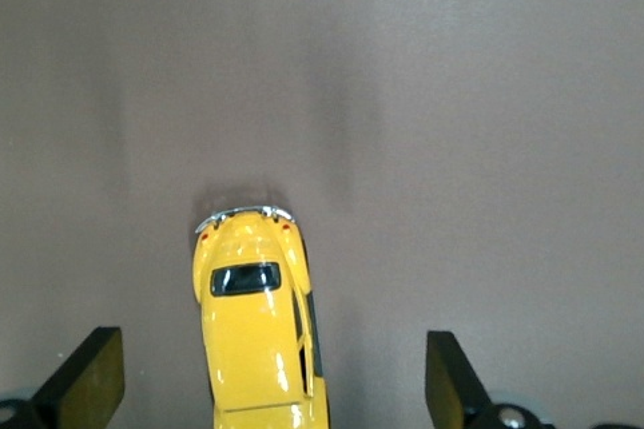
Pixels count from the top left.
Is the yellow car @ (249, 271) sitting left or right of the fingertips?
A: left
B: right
A: left
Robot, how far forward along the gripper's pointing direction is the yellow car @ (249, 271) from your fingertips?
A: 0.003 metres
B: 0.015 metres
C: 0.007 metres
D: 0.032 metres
D: 0.032 metres
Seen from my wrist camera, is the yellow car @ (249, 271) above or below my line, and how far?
up: 0.012 metres
